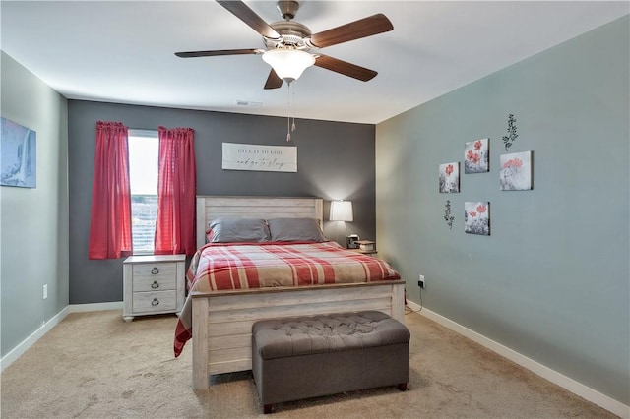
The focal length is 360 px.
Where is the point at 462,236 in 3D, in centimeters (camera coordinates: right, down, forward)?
(144, 27, 349)

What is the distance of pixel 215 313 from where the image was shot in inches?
94.5

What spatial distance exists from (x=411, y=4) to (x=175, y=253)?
360cm

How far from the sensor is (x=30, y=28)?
2.36m

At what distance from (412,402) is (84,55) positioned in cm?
348

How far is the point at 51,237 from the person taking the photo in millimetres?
3650

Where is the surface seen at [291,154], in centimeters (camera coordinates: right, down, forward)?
(-31, -74, 482)

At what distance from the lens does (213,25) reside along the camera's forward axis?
2.28m

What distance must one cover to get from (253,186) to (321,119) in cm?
133

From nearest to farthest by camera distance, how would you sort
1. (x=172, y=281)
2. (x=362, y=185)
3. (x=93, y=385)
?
(x=93, y=385) < (x=172, y=281) < (x=362, y=185)

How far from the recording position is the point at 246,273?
2.51 metres

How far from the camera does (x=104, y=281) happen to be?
4.16 m

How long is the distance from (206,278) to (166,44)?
1.71m

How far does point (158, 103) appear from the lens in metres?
4.19

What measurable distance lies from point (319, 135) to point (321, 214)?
1.12m

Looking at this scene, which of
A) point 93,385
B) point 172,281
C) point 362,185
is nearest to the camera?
point 93,385

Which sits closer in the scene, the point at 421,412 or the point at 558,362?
the point at 421,412

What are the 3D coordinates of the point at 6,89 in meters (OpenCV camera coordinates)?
(-2.39, -0.93, 2.76)

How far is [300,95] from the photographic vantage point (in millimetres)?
3812

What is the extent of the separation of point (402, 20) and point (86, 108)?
3.70 m

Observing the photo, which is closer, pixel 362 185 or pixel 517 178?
pixel 517 178

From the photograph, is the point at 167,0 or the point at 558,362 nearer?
the point at 167,0

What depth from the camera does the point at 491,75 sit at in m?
3.12
